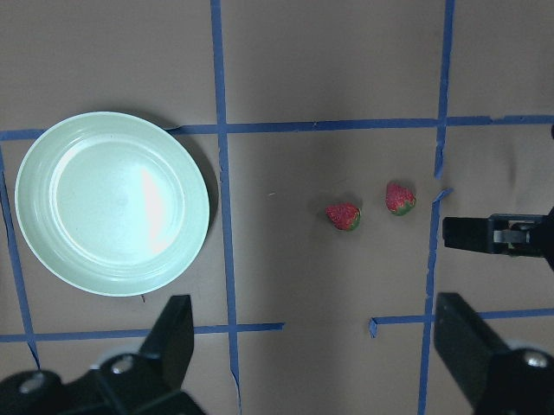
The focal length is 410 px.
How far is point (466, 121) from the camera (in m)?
0.442
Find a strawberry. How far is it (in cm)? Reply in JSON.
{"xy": [343, 215], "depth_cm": 43.3}
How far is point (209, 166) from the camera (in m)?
0.439
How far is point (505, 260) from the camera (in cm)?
48.4
